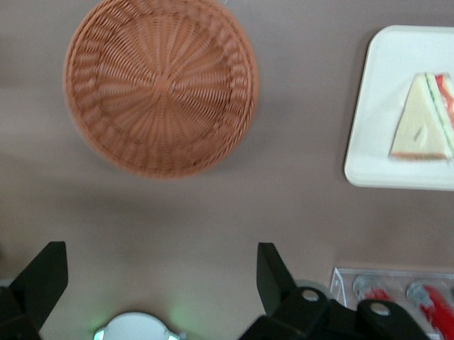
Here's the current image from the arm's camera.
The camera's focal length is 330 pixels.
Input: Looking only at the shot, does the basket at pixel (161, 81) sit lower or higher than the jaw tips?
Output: higher
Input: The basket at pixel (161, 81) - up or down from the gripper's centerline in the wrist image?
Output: up
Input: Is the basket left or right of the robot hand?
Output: left
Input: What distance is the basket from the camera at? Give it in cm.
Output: 53.1 centimetres
